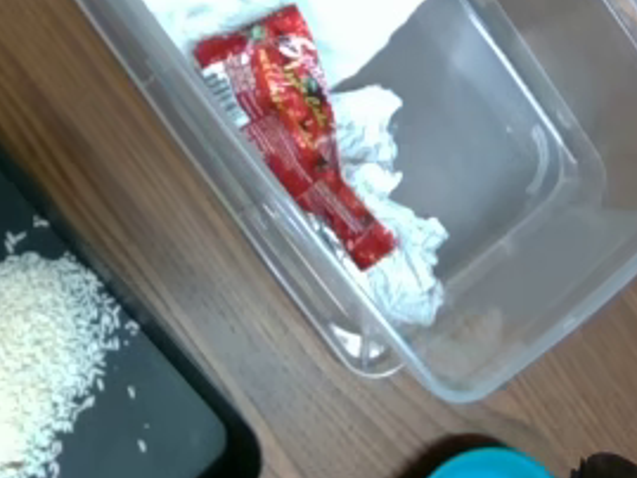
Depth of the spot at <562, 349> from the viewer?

About 18.5 inches.

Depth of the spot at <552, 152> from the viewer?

About 18.2 inches.

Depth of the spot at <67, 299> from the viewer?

About 15.0 inches.

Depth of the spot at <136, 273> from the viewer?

About 15.5 inches.

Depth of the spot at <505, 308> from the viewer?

About 16.0 inches.

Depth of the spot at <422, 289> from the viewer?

About 16.1 inches.

